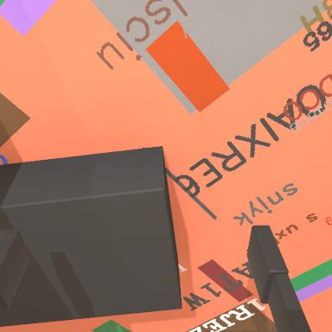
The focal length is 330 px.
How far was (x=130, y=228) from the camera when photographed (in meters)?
0.16

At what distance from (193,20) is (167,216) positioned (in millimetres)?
91

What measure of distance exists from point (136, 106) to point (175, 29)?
4.2cm

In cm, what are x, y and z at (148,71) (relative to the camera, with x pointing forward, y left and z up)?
(16.0, 0.9, 4.6)

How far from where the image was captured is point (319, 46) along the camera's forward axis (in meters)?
0.16

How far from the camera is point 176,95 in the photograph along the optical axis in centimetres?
16.7

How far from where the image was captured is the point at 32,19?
0.477ft

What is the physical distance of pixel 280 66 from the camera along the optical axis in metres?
0.16

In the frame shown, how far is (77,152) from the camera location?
0.18m

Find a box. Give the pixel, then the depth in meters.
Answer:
(72, 233), 0.162 meters

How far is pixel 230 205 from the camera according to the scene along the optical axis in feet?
0.68

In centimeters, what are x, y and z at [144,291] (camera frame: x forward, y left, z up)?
(18.8, 1.3, -7.1)

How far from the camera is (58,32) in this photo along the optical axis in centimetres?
14.9

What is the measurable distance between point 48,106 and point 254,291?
19.9 centimetres

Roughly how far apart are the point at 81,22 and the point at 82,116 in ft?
0.15
